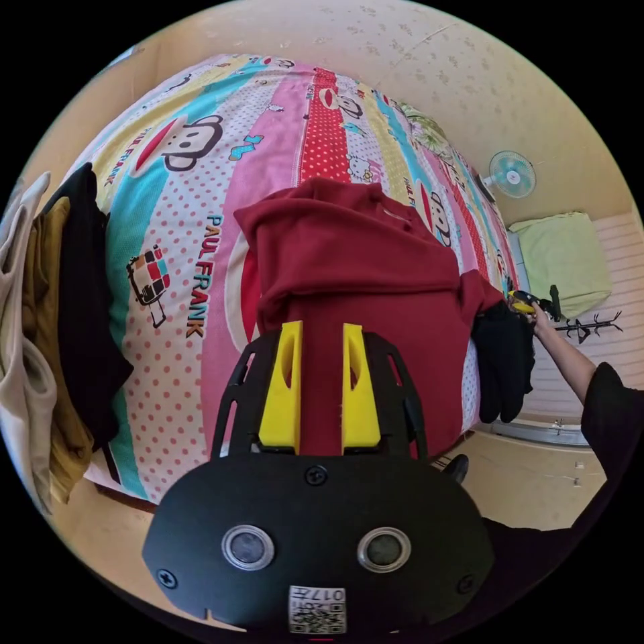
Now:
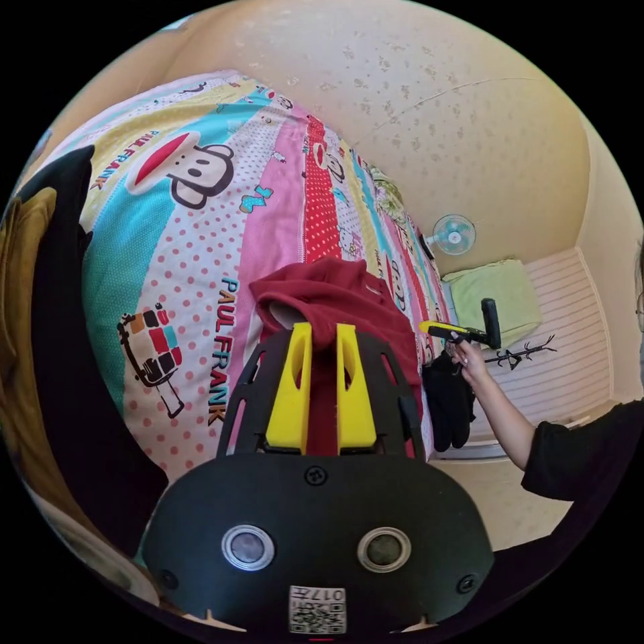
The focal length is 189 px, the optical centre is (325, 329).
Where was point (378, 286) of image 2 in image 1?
[405, 213]
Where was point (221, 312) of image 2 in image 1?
[205, 243]
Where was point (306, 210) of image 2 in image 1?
[304, 145]
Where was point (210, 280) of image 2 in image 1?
[197, 219]
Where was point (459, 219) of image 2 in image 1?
[514, 156]
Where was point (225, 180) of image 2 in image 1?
[213, 141]
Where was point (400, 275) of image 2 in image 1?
[444, 208]
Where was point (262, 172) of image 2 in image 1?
[253, 124]
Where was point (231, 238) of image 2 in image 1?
[219, 183]
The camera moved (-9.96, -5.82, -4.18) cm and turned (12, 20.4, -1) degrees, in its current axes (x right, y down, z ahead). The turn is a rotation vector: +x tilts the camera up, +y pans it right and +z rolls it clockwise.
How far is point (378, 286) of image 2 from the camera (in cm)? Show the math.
In image 1: (405, 213)
Lens distortion: too large to triangulate
Estimated depth ≈ 46.0 cm
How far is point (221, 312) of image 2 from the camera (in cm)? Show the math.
In image 1: (205, 243)
Lens distortion: too large to triangulate
Estimated depth ≈ 19.6 cm
